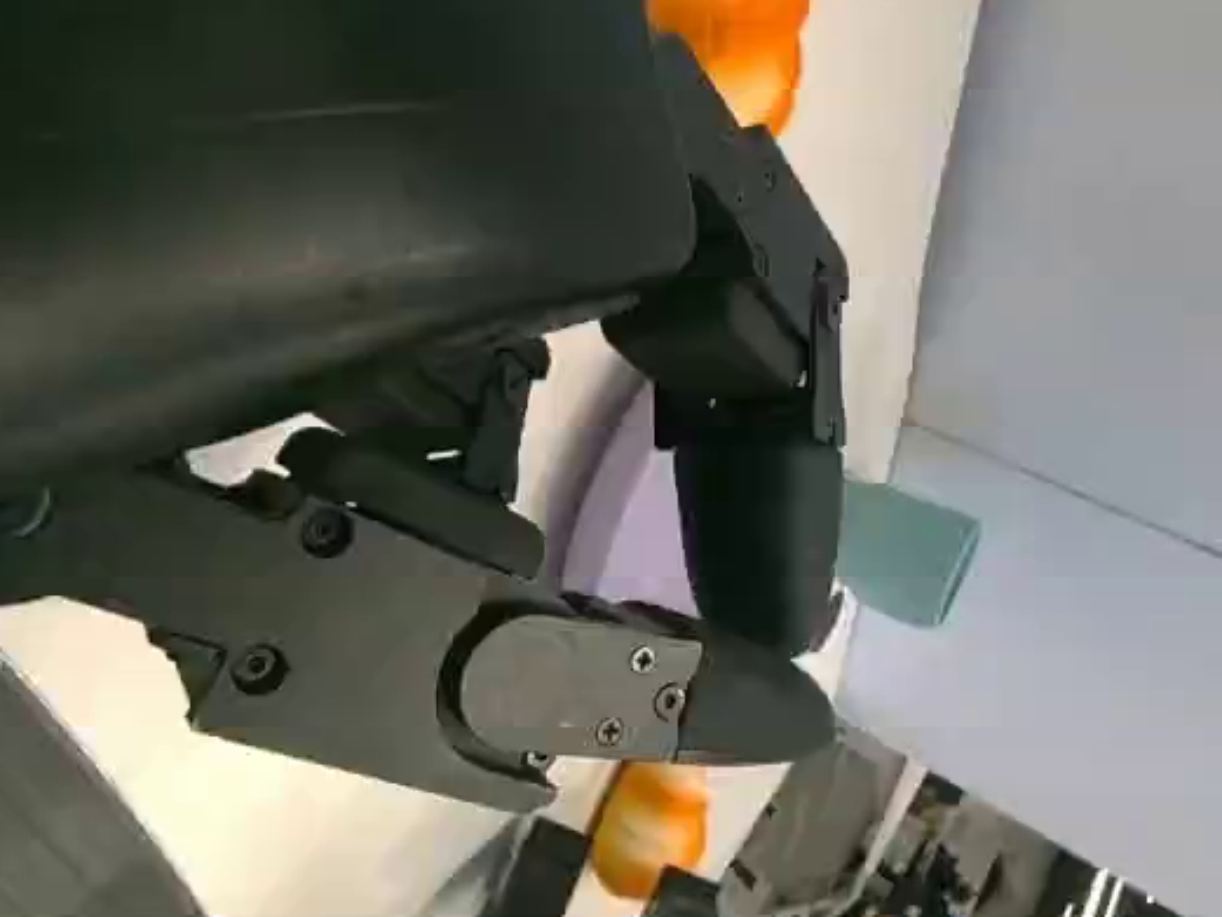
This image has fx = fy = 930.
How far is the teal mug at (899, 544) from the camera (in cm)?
60.2
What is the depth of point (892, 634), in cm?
83.0
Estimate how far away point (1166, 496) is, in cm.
60.4
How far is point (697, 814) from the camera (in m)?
0.455
